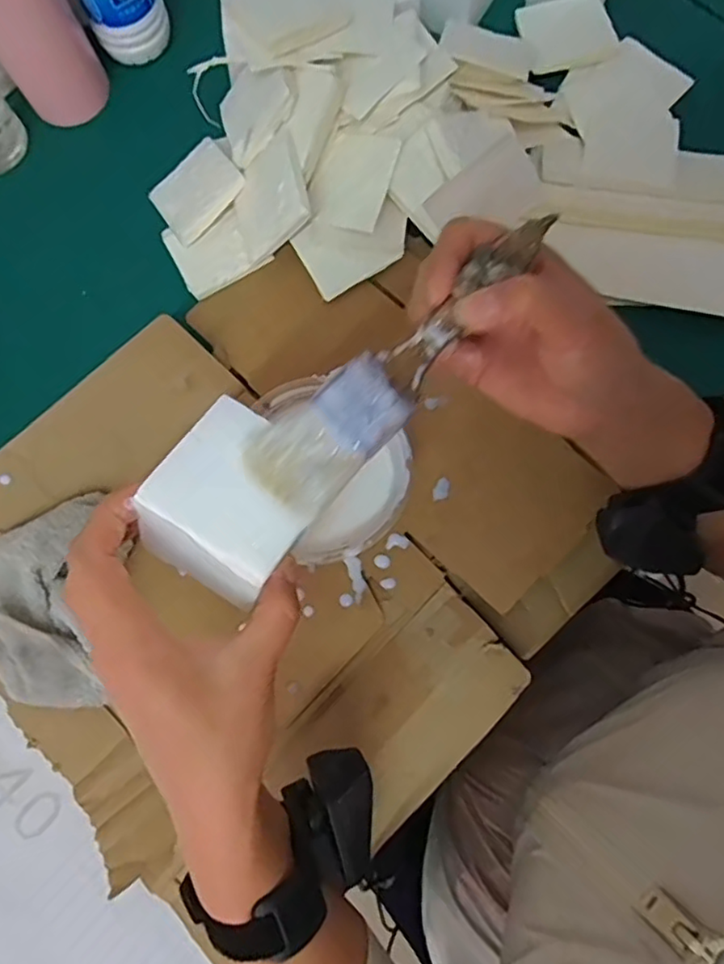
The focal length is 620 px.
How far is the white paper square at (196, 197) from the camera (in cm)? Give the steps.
Opposite edges: (165, 222), (230, 159)
Real size across the line of sight ≈ 7.0 cm
Size in the image = √((230 - 165)² + (222 - 159)²) = 91 px
Distance from the camera = focal length × real size / size in the image = 620 × 7.0 / 91 = 47.7 cm
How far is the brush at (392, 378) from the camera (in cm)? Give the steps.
Opposite edges: (271, 497), (555, 214)
Real size across the line of sight ≈ 17.6 cm
Size in the image = √((555 - 271)² + (497 - 214)²) = 401 px
Distance from the camera = focal length × real size / size in the image = 620 × 17.6 / 401 = 27.2 cm
